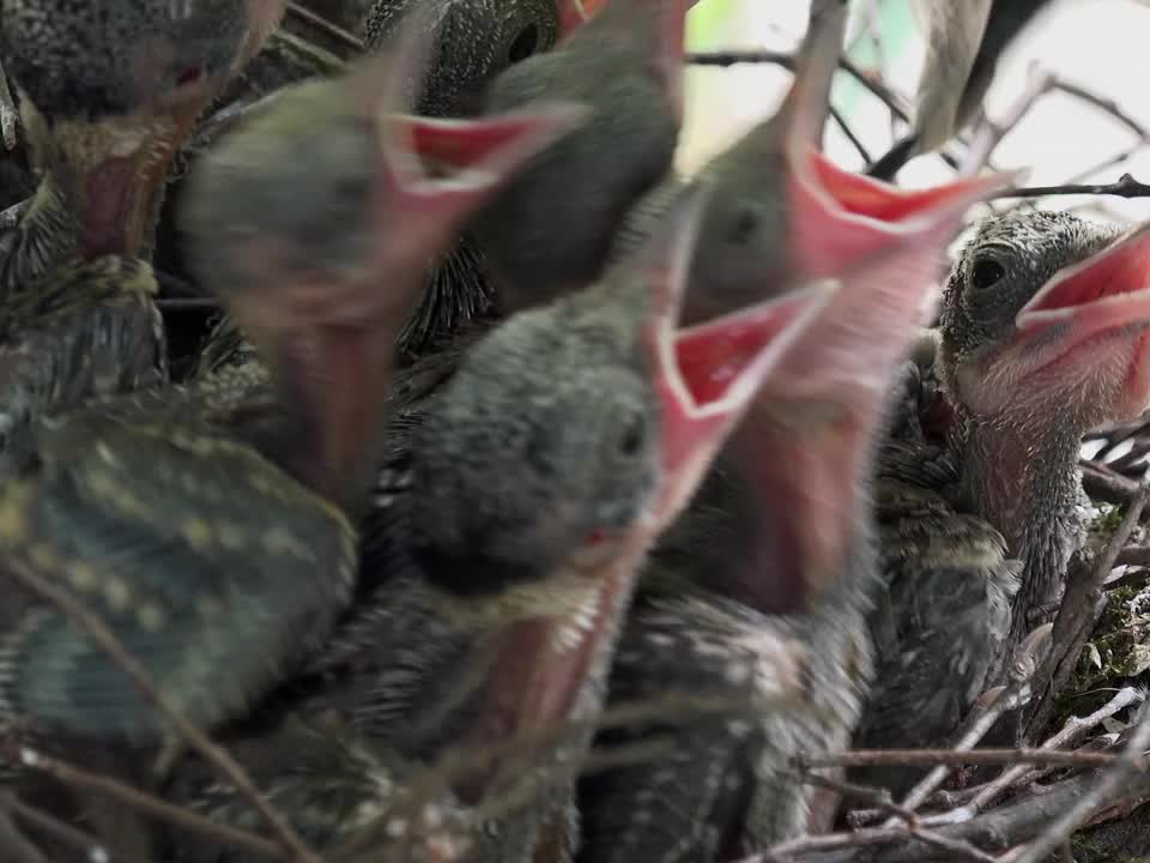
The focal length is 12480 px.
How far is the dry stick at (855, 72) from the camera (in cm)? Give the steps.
Edges: (708, 52), (901, 166)
Physical size ≈ 3.3 cm
Size in the image = √((901 − 708)² + (166 − 52)²) = 224 px
Distance from the camera = focal length × physical size / size in the image = 12480 × 3.3 / 224 = 183.9 cm
